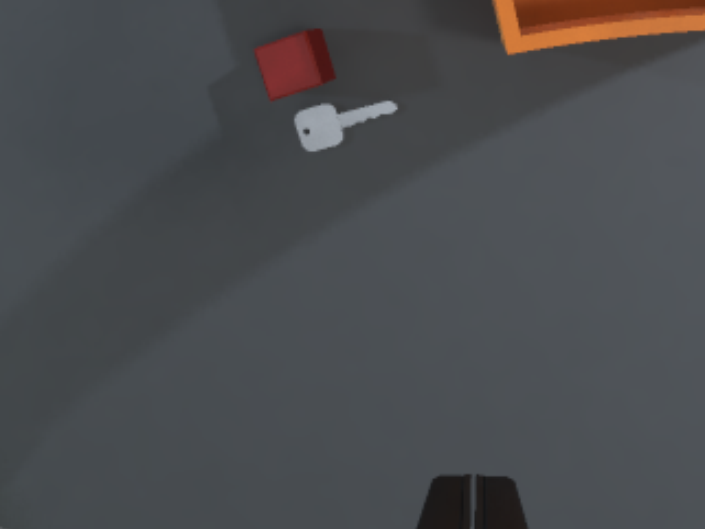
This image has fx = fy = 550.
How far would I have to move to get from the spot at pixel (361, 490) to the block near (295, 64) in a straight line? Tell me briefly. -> It comes to 13.3 inches.
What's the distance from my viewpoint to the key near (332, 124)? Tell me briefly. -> Around 11.9 inches.
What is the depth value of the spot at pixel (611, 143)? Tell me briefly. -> The spot at pixel (611, 143) sits about 10.7 inches away.
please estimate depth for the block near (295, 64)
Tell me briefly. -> Roughly 10.4 inches from the viewpoint.
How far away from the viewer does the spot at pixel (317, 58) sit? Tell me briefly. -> Somewhere near 10.5 inches.
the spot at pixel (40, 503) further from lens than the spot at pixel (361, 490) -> yes
